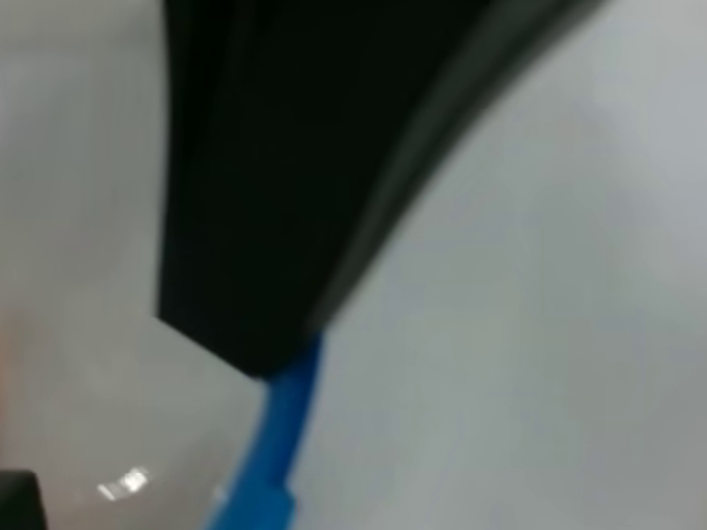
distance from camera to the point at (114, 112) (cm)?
24.6 centimeters.
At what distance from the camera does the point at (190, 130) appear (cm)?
12.5 centimeters.
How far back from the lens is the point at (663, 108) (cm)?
22.2 centimeters.
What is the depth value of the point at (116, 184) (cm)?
24.0 centimeters.
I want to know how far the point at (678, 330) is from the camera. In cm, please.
20.5 centimeters.
